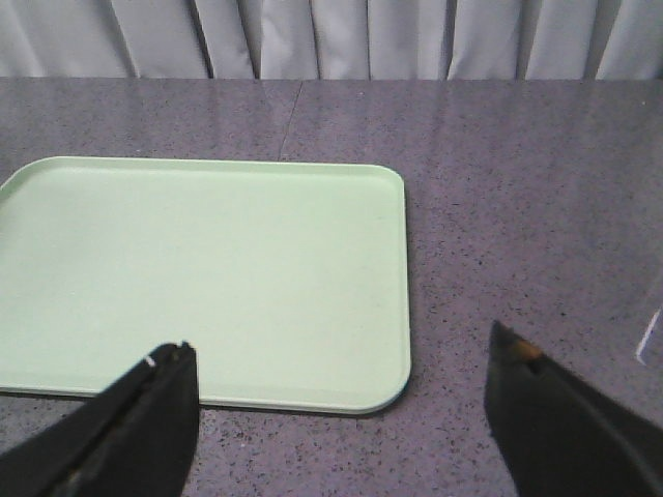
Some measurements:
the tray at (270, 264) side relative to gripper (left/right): left
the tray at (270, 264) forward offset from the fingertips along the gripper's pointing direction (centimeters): 27
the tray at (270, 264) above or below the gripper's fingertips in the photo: above
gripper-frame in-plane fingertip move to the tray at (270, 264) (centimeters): left 5; down 9
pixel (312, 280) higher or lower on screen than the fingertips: higher
